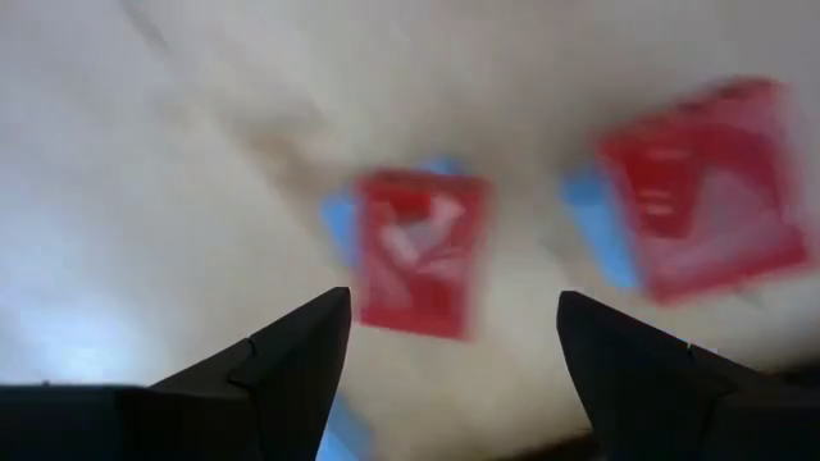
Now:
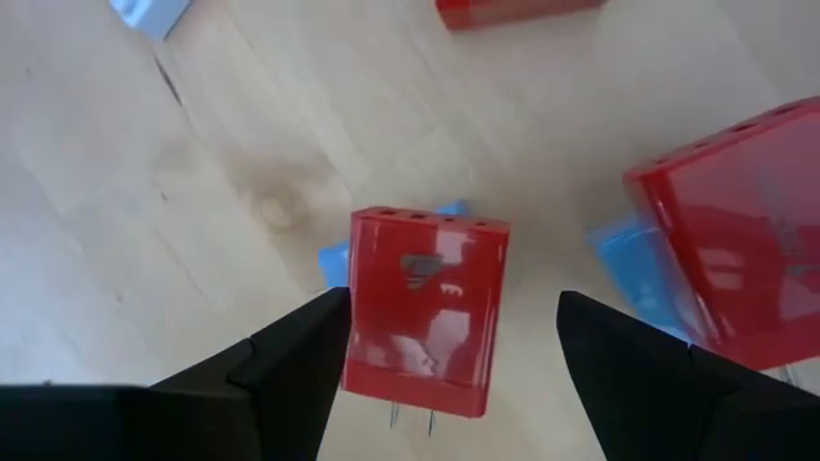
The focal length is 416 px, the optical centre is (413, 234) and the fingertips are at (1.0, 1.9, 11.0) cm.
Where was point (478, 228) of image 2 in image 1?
[462, 196]
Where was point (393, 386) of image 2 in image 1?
[397, 319]
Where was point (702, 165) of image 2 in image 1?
[662, 140]
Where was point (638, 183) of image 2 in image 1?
[607, 157]
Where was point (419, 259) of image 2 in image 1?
[413, 221]
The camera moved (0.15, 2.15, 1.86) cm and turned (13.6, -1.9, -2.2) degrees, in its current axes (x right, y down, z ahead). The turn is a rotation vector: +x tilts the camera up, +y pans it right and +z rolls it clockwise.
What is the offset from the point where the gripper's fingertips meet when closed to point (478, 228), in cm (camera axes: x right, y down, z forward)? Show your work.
In image 1: (462, 196)
Lens distortion: small
With the camera's turn undone = (462, 196) rotated by (-13.6, 1.9, 2.2) degrees = (476, 298)
Parallax in y = 298 − 228 = 70 px
Pixels from centre = 298 − 234 = 64 px
Depth = (focal length × move down − pixels from centre × move ahead) ÷ parallax = (416 × 2.15 − 64 × 1.86) ÷ 70 = (894.4 − 119.04) ÷ 70 = 775.36 ÷ 70 = 11.1 cm
Right of the camera = (x − centre x) × depth ÷ focal length = (478 − 413) × 11.1 ÷ 416 = 1.7 cm
Down from the camera = (y − centre y) × depth ÷ focal length = (228 − 234) × 11.1 ÷ 416 = -0.2 cm
Offset = (right, down, depth) − fingertips = (1.7, -0.2, 11.1) − (1.0, 1.9, 11.0) = (0.7, -2.1, 0.1) cm
Is that point where the fingertips would close? no
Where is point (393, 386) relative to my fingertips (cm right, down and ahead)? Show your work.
In image 1: (397, 319)
Lens distortion: small
With the camera's turn undone = (397, 319) rotated by (-13.6, 1.9, 2.2) degrees = (405, 429)
Parallax in y = 429 − 386 = 43 px
Pixels from centre = 429 − 234 = 195 px
Depth = (focal length × move down − pixels from centre × move ahead) ÷ parallax = (416 × 2.15 − 195 × 1.86) ÷ 43 = (894.4 − 362.7) ÷ 43 = 531.7 ÷ 43 = 12.4 cm
Right of the camera = (x − centre x) × depth ÷ focal length = (393 − 413) × 12.4 ÷ 416 = -0.6 cm
Down from the camera = (y − centre y) × depth ÷ focal length = (386 − 234) × 12.4 ÷ 416 = 4.5 cm
Offset = (right, down, depth) − fingertips = (-0.6, 4.5, 12.4) − (1.0, 1.9, 11.0) = (-1.6, 2.6, 1.4) cm
Is that point where the fingertips would close? no
